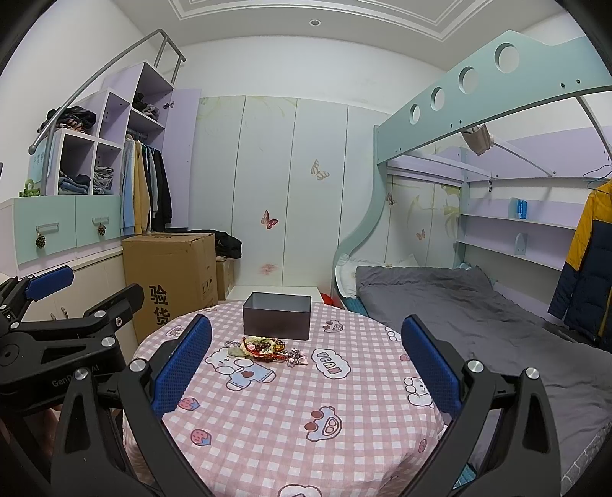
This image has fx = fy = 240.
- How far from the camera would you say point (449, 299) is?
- 1176 mm
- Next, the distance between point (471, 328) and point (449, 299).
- 377 mm
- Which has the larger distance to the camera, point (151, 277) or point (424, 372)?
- point (151, 277)
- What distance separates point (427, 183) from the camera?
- 1714 mm
